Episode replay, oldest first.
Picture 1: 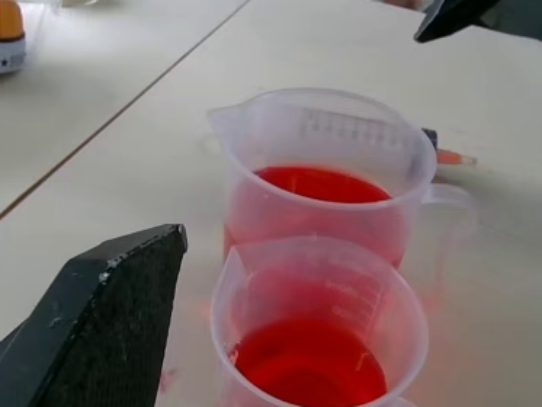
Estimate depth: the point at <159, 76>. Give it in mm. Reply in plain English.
Maybe 487 mm.

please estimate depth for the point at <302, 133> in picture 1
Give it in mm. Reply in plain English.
I'd estimate 295 mm.

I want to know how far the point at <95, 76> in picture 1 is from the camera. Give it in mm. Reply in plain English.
Its depth is about 474 mm.

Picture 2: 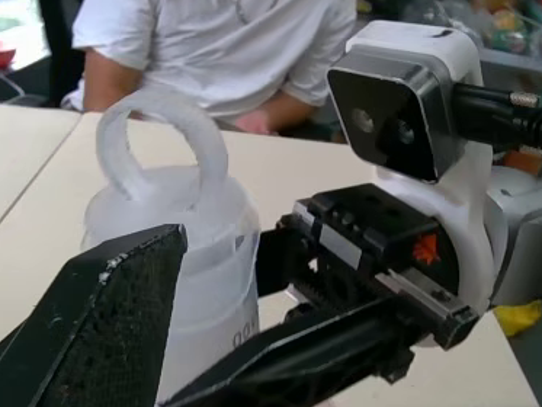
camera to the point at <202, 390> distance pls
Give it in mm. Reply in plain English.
I'd say 141 mm.

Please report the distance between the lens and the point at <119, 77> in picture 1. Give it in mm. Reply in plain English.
Roughly 477 mm.

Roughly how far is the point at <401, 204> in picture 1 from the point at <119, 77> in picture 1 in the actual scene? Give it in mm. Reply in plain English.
Looks like 319 mm.

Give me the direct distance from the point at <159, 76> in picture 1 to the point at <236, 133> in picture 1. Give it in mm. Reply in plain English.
Somewhere around 238 mm.

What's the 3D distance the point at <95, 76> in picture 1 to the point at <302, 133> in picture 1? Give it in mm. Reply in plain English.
About 247 mm.

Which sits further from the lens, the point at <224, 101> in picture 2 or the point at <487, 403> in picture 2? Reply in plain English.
The point at <224, 101> in picture 2 is farther.

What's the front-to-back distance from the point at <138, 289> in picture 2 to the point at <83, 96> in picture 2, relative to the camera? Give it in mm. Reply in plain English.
Approximately 893 mm.

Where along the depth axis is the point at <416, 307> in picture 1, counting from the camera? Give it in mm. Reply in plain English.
About 210 mm from the camera.

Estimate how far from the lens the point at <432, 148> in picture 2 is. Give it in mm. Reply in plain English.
That's 175 mm.

